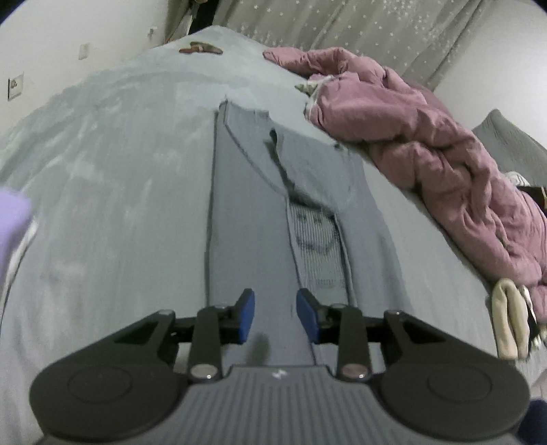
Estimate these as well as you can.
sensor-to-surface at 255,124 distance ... 0.39m.
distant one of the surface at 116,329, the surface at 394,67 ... The surface at 394,67.
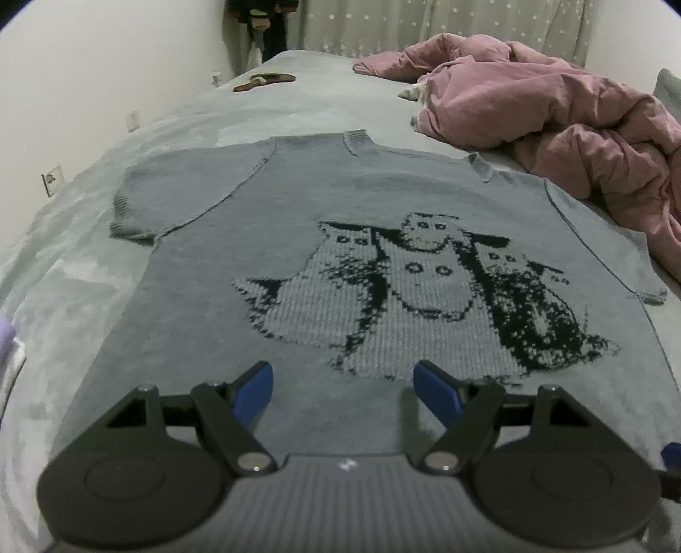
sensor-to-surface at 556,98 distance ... 0.32m.
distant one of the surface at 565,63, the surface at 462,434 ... The surface at 565,63.
